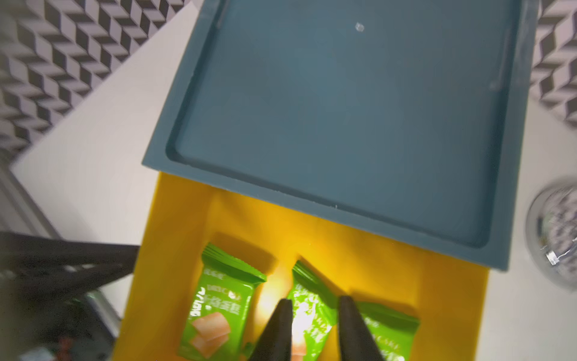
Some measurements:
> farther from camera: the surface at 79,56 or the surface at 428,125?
the surface at 79,56
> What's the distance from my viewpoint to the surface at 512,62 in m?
about 0.113 m
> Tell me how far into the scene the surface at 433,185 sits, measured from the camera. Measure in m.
about 0.106 m
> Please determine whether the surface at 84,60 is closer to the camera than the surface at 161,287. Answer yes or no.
no
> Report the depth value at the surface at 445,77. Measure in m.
about 0.117 m
